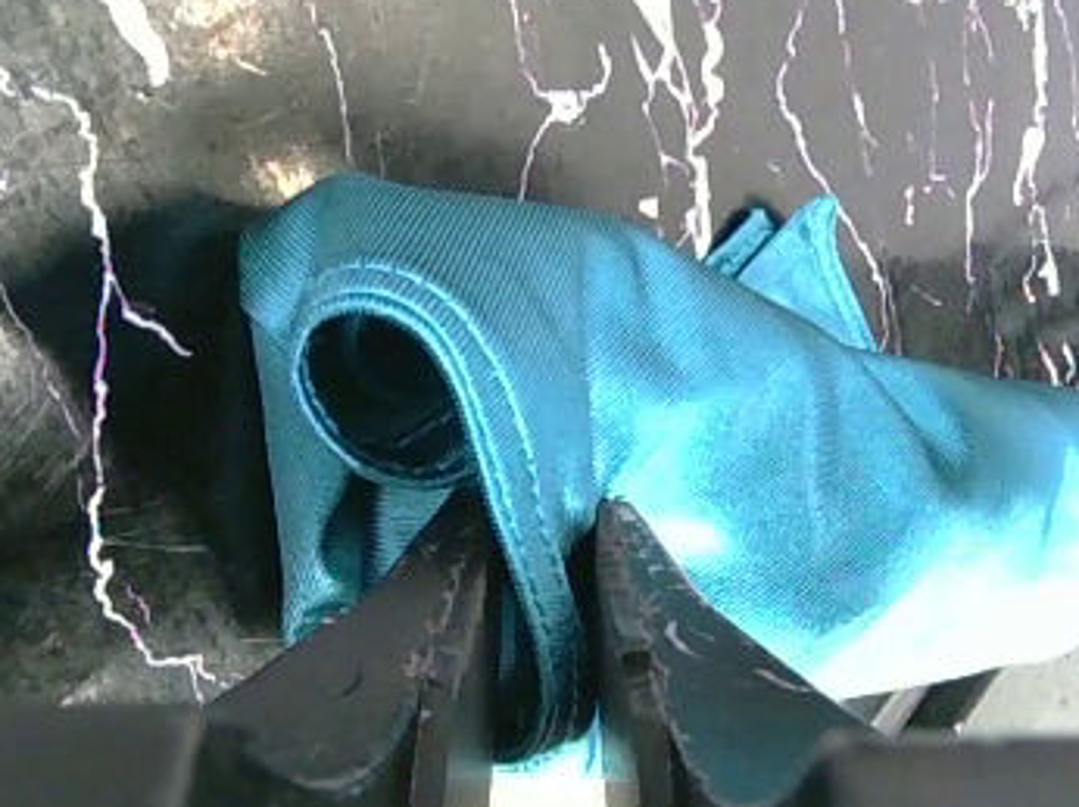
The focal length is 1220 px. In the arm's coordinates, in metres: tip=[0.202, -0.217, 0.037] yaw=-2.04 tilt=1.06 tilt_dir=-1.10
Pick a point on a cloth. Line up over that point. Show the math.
Cloth: at (899, 525)
Where the gripper would land: (399, 490)
Error right in the picture: about 0.057 m
Error up in the picture: about -0.006 m
Picture right, in the arm's axes = (cos(yaw), sin(yaw)) = (cos(-2.04), sin(-2.04)) = (-0.452, -0.892)
Picture up, in the arm's axes = (-sin(yaw), cos(yaw)) = (0.892, -0.452)
Move = error right * picture right + error up * picture up = 0.057 * (-0.452, -0.892) + (-0.006) * (0.892, -0.452) = (-0.031, -0.048) m
Target = tip + move = (0.202, -0.217) + (-0.031, -0.048) = (0.171, -0.265) m
Distance to move = sqrt((-0.031)^2 + (-0.048)^2) = 0.057 m
Already lined up (within 0.02 m)? 0.057 >= 0.02, so no
